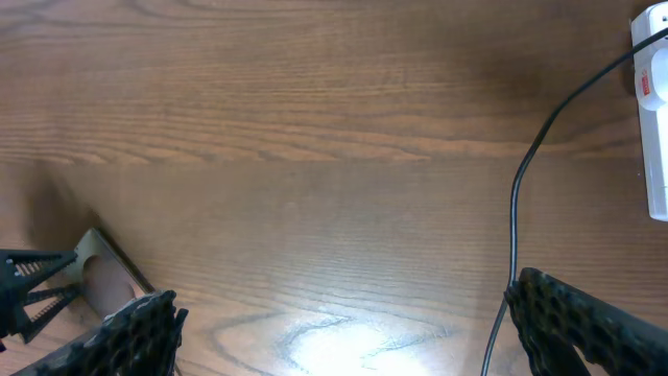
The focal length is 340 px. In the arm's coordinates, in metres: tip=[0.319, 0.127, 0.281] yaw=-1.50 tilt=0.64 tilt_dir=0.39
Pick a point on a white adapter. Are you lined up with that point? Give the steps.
White adapter: pixel (650, 22)
Going straight down, the gripper lands at: (393, 263)
Error right in the image ≈ 0.245 m
Error up in the image ≈ 0.224 m
Image right, in the arm's axes = (cos(yaw), sin(yaw)) = (cos(-1.50), sin(-1.50)) = (0.071, -0.997)
Image up, in the arm's axes = (-sin(yaw), cos(yaw)) = (0.997, 0.071)
Move = error right × image right + error up × image up = 0.245 × (0.071, -0.997) + 0.224 × (0.997, 0.071) = (0.241, -0.228) m
Target = tip + move = (0.319, 0.127) + (0.241, -0.228) = (0.560, -0.101) m
Distance to move = √(0.241² + (-0.228)²) = 0.332 m
Lined up (within 0.02 m)? 0.332 ≥ 0.02, so no
